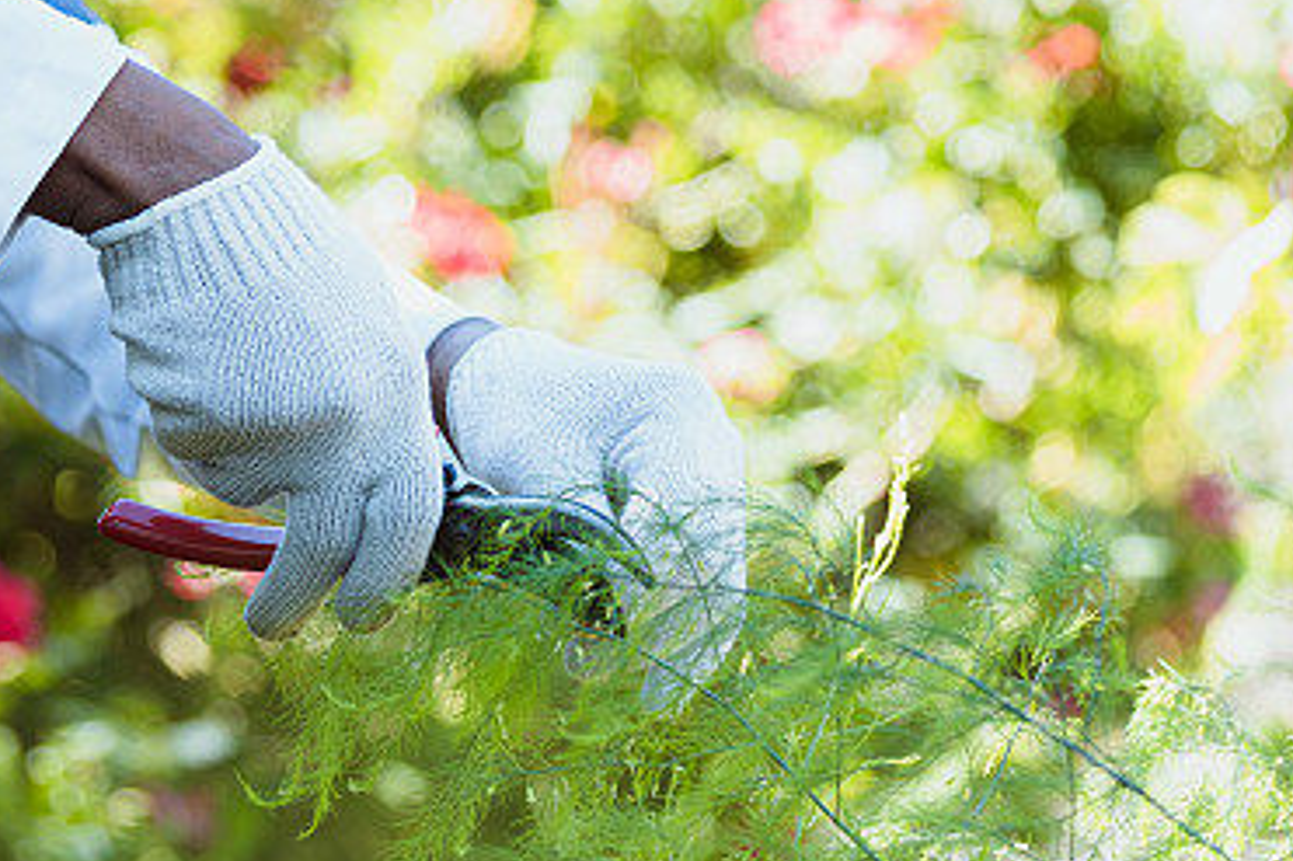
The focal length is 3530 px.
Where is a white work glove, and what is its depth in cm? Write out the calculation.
Position in the image: (284, 381)
Edge pixels: (193, 189), (385, 601)
Apparent size = √((385 − 193)² + (601 − 189)²) = 455 px
Physical size ≈ 14.5 cm
Depth = focal length × physical size / apparent size = 3530 × 14.5 / 455 = 112.5 cm
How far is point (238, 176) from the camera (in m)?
1.121
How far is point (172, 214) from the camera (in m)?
1.114
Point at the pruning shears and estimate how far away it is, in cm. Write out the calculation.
Position in the image: (451, 538)
Edge pixels: (95, 524), (632, 545)
Apparent size = √((632 − 95)² + (545 − 524)²) = 537 px
Physical size ≈ 18.0 cm
Depth = focal length × physical size / apparent size = 3530 × 18.0 / 537 = 118.3 cm
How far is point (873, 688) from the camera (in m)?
1.135
